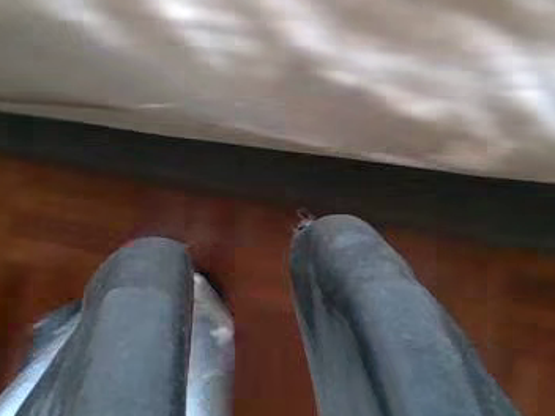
Prompt: How far from the camera would you say pixel <207, 10> is? I need it in cm.
Response: Around 27.4 cm.

Prompt: Along the viewing direction, how far away is pixel <260, 92>? I need it in cm.
Response: 31.3 cm.

Prompt: Depth estimate for pixel <458, 60>, please. I need it in cm.
Response: It's 28.9 cm away.

Prompt: Say the depth of pixel <404, 19>. I need it in cm.
Response: Depth: 27.0 cm.

Prompt: What's the depth to pixel <445, 104>? I need it in cm.
Response: The camera is 30.4 cm from pixel <445, 104>.

